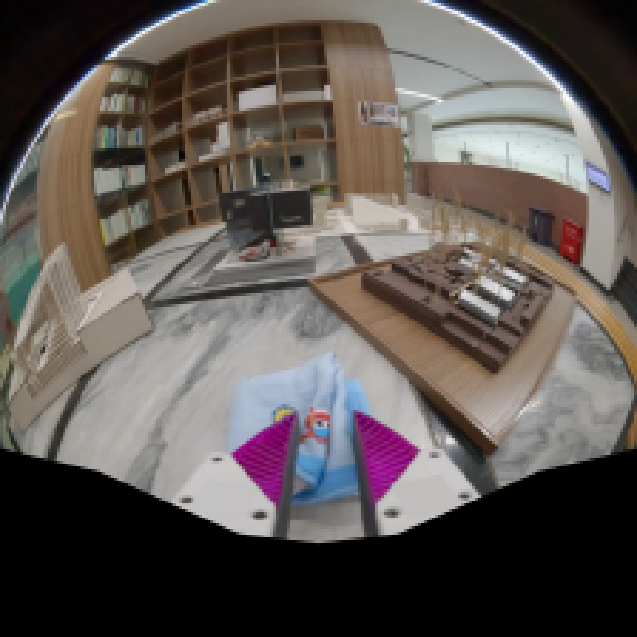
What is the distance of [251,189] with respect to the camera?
668mm

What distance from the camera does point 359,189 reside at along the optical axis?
231.6 cm

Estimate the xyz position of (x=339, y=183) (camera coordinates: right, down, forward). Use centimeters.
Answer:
(21.4, -137.9, 228.8)

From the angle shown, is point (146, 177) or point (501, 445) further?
point (146, 177)

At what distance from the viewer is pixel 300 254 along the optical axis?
66.8 cm

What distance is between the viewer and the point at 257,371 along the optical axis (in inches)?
12.48

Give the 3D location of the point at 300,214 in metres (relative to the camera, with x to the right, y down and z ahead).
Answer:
(-0.047, -0.255, 0.577)

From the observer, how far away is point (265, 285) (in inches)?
21.07

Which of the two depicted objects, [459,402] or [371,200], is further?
[371,200]

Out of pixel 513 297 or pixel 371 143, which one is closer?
pixel 513 297

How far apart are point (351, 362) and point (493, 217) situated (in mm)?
5290

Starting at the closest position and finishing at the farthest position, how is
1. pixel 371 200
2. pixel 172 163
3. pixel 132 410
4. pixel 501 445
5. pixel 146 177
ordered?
pixel 501 445 < pixel 132 410 < pixel 371 200 < pixel 146 177 < pixel 172 163

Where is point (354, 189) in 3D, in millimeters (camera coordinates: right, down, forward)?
(362, -1329, 2313)

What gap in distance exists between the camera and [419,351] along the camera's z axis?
30.9 cm

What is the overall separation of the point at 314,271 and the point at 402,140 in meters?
2.45

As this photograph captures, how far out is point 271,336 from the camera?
14.84 inches

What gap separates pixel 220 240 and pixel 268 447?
3.594 feet

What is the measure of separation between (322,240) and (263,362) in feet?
1.91

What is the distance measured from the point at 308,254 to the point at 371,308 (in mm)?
321

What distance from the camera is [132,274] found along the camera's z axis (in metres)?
0.83

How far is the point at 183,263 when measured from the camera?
801mm

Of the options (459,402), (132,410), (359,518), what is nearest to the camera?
(359,518)

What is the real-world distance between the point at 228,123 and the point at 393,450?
2872mm
